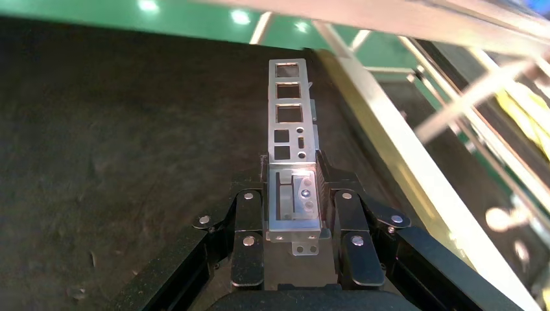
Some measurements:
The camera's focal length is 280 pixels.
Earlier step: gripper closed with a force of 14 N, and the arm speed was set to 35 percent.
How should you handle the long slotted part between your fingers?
Keep a steady, moderate grip and move it slowly so it doesn't bend or knock against the nearby frame.
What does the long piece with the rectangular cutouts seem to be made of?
Silvery metal
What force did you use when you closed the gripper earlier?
I closed the gripper with a force of 14 N.
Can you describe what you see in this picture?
A silvery slotted bar sits between two black gripper fingers over a dark surface, with a pale metal frame to the right and a green area behind.
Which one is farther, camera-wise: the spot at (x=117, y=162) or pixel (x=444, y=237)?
pixel (x=444, y=237)
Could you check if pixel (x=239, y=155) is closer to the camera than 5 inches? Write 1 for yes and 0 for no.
0
